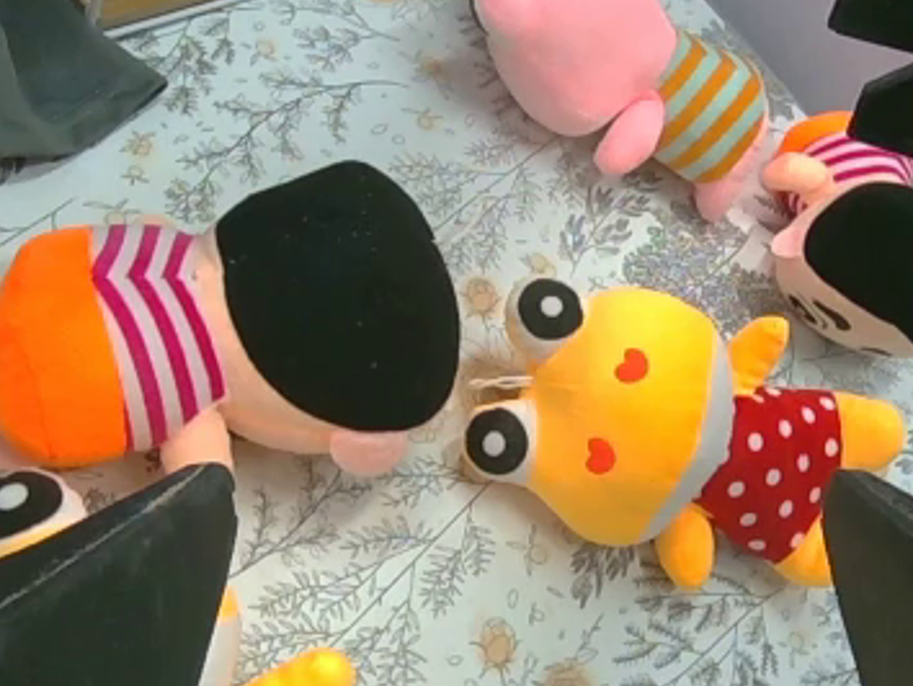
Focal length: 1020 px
From the camera's point of view, is the pink-striped shirt at <163, 352> or the pink doll at <589, 50> farther away?
[A] the pink doll
[B] the pink-striped shirt
Answer: [A] the pink doll
Check whether the width of the pink-striped shirt at <163, 352> is under 3 inches.
[A] Yes
[B] No
Answer: [A] Yes
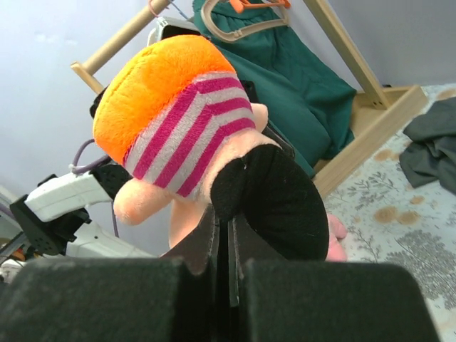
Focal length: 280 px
From the camera's point of view, is the pink-striped shirt or the dark grey garment farther away?
[A] the pink-striped shirt
[B] the dark grey garment
Answer: [B] the dark grey garment
